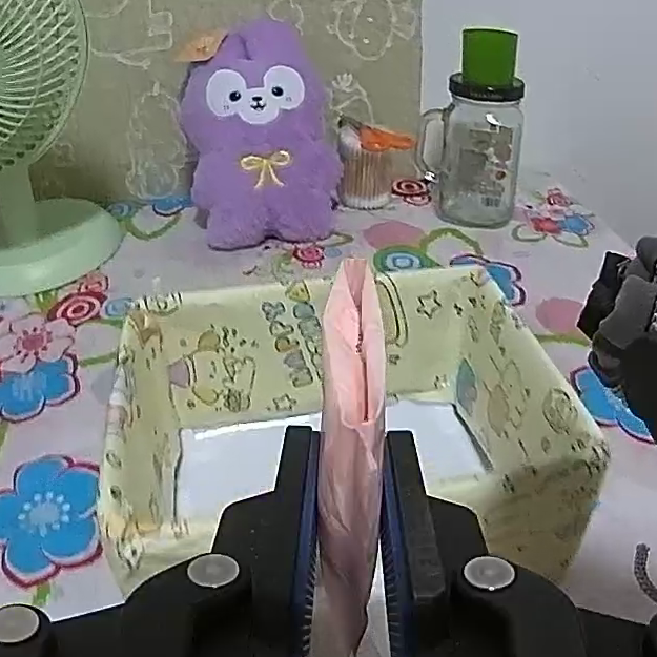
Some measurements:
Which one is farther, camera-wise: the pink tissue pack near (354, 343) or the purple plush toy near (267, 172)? the purple plush toy
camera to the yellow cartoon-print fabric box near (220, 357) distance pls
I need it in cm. approx. 34.9 cm
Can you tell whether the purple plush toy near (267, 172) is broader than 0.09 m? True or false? true
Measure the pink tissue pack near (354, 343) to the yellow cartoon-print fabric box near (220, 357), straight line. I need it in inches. approx. 9.6 in
